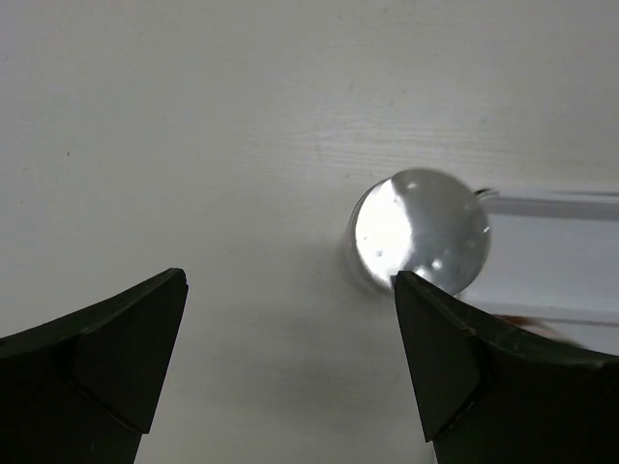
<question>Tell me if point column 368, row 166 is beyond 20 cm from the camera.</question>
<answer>Yes</answer>
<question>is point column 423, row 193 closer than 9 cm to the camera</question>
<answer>No</answer>
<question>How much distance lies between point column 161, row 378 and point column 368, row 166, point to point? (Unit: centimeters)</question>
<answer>Around 23.3 cm</answer>
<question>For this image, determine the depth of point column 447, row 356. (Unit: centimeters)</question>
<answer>Around 9.5 cm</answer>
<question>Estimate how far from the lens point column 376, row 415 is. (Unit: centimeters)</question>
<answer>Around 31.2 cm</answer>
